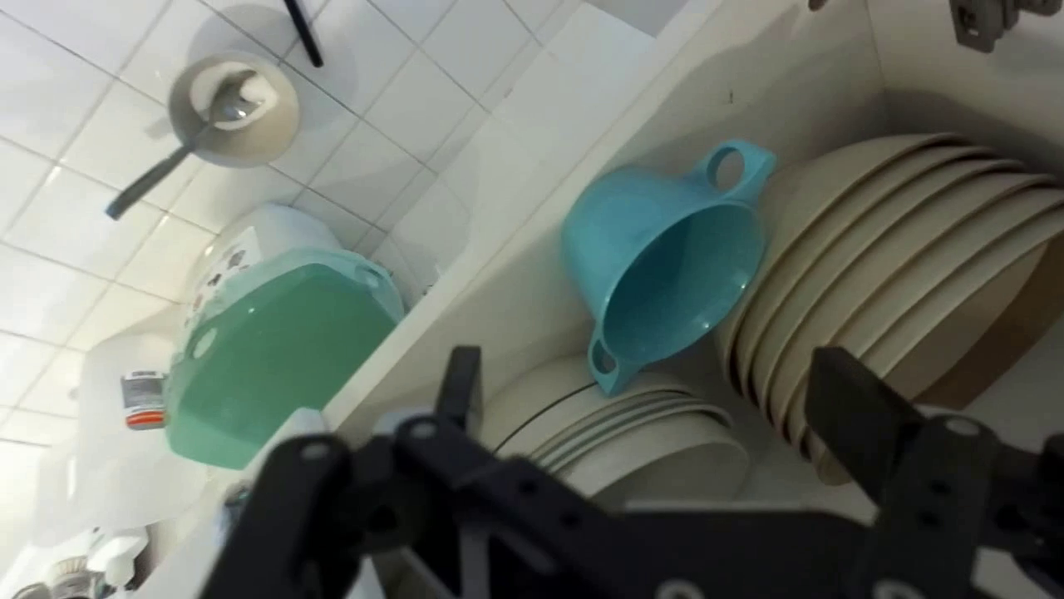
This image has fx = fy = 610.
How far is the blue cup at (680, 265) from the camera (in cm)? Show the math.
Actual size: about 9.4 cm
Edge pixels: (580, 291), (764, 244)
Size in pixels = sqrt((764 - 580)^2 + (291 - 244)^2) = 190 px
Depth = focal length * actual size / size in pixels = 610 * 9.4 / 190 = 30.2 cm
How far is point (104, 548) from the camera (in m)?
0.82
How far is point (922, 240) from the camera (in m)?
0.27
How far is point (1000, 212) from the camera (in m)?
0.27
